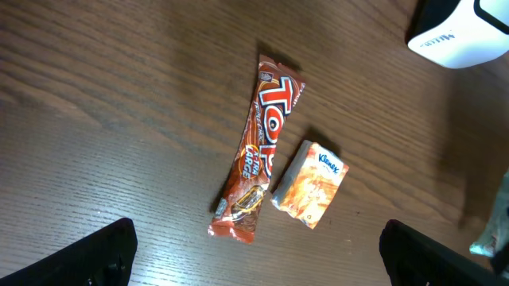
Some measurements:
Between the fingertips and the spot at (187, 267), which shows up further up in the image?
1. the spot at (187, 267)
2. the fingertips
2.
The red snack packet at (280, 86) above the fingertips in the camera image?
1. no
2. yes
2.
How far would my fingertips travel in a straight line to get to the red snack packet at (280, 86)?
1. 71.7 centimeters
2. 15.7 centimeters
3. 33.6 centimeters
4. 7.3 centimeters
2.
